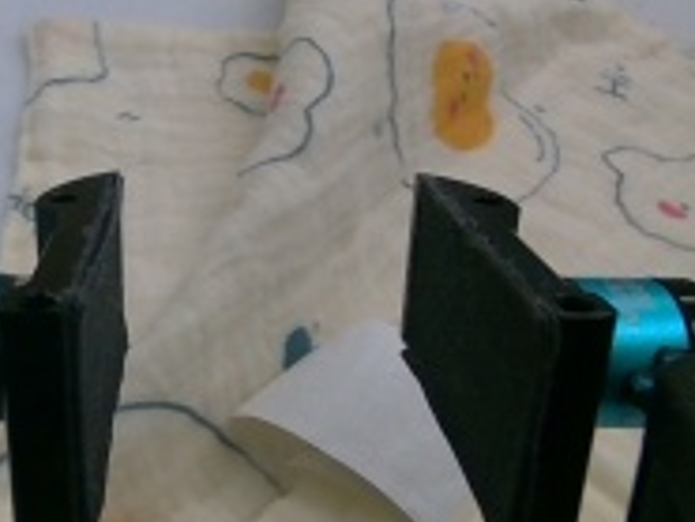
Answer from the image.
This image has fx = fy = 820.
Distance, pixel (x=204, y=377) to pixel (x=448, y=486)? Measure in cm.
5.4 centimetres.
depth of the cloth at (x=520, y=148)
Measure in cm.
26.7 centimetres.
